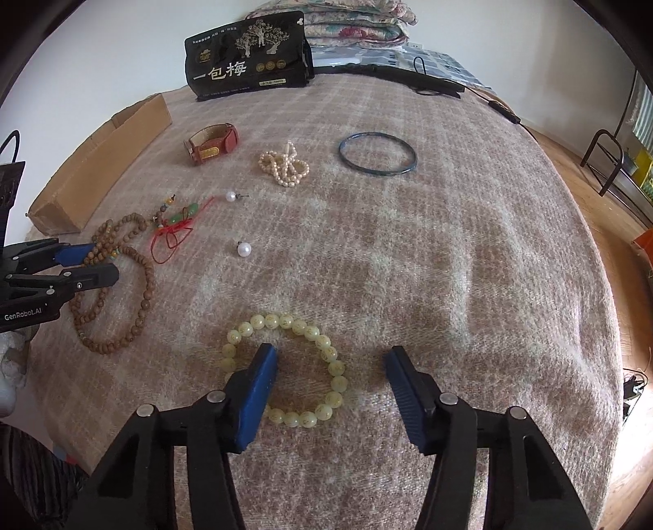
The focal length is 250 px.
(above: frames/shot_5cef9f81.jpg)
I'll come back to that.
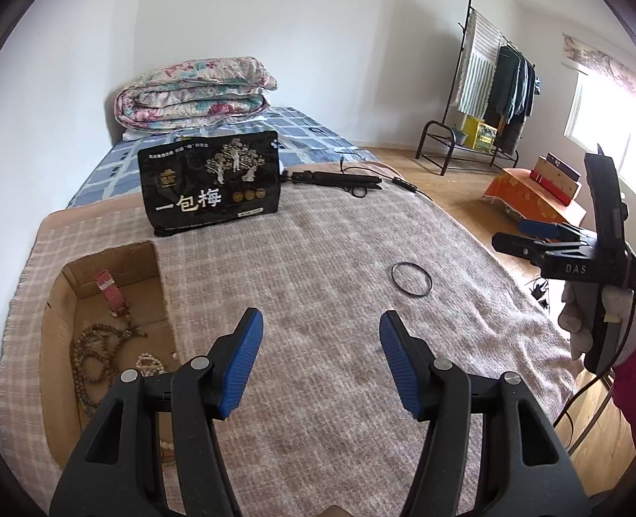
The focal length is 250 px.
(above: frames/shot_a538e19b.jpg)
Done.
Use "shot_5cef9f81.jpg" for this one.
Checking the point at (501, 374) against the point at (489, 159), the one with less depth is the point at (501, 374).
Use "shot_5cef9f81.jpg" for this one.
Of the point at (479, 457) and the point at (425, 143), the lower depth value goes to the point at (479, 457).
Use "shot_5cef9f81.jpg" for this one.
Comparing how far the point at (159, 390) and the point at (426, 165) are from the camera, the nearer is the point at (159, 390).
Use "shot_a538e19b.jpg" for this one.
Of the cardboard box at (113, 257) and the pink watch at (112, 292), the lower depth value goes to the pink watch.
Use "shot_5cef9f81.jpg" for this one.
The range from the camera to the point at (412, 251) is 15 centimeters.
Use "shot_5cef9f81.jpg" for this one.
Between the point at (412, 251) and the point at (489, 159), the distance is 17 centimeters.
